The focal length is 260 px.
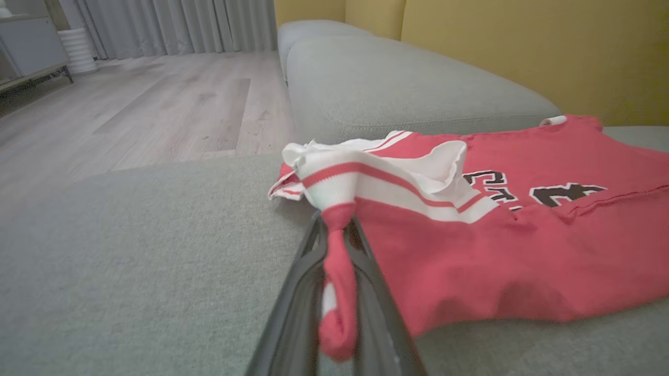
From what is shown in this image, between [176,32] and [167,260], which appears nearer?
[167,260]

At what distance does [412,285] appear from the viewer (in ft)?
0.392

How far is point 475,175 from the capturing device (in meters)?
0.229

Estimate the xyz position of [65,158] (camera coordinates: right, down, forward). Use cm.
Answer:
(-111.4, -16.7, 100.4)

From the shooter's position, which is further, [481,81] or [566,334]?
[481,81]

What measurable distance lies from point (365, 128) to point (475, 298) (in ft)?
1.235

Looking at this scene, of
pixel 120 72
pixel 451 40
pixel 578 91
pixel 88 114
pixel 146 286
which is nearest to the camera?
pixel 146 286

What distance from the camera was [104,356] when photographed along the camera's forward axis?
0.387 ft

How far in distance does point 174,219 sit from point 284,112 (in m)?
1.315

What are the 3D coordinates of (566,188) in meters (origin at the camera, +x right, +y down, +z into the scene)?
(0.195, -0.008, 0.207)

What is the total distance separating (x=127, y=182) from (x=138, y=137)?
1165 mm

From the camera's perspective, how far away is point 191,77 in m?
2.028

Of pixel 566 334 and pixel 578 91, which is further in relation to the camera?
pixel 578 91

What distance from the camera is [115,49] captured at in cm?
269.0

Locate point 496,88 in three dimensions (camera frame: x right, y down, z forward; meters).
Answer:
(0.363, -0.247, 0.558)

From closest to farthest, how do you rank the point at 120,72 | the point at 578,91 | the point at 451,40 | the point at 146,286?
the point at 146,286, the point at 578,91, the point at 451,40, the point at 120,72

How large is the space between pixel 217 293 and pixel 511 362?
0.503 feet

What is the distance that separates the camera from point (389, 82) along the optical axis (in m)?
0.557

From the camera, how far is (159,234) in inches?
7.31

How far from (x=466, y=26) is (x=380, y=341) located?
3.672 feet

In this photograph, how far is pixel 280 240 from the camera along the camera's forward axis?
0.175m

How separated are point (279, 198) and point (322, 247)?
0.467ft

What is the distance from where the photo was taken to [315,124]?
0.534 metres
